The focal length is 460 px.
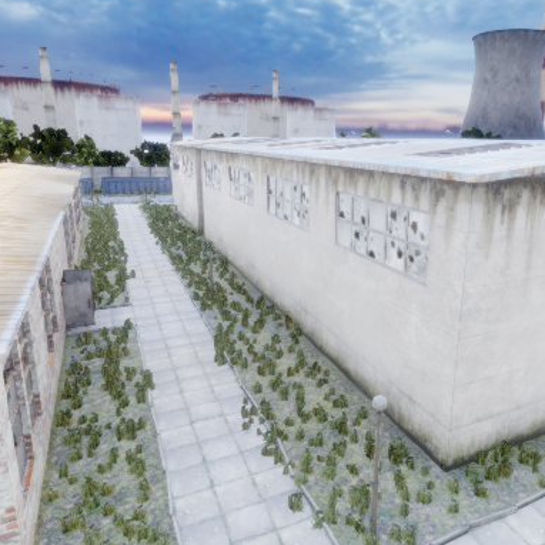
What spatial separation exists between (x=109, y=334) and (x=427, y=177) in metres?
16.4

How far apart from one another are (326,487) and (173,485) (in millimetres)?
3946

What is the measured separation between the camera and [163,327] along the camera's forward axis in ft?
74.6

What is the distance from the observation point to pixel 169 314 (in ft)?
79.9

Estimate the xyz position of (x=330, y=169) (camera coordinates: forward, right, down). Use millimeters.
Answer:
(16869, 2243, -3905)

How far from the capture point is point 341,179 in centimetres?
1609

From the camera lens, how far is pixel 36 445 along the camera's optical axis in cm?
1273

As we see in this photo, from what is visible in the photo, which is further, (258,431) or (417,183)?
(258,431)

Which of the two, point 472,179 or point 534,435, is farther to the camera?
point 534,435

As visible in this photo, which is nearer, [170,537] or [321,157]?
[170,537]

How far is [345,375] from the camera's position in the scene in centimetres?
1745

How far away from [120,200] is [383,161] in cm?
5899

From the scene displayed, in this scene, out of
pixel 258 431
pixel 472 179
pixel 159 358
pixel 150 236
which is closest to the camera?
pixel 472 179

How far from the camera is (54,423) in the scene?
50.8ft

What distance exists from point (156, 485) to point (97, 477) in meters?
1.66

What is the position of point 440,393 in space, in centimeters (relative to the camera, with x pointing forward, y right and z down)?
(1202, 460, 327)

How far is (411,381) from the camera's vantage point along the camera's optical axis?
13271mm

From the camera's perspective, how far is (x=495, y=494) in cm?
1132

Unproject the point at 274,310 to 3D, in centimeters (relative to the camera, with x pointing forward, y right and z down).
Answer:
(2410, 27, 193)

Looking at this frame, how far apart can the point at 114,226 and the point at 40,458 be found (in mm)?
34692

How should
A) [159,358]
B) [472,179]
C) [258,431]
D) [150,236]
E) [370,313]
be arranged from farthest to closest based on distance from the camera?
[150,236] → [159,358] → [370,313] → [258,431] → [472,179]

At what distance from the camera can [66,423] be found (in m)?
15.4

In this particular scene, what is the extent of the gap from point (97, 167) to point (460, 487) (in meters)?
77.2
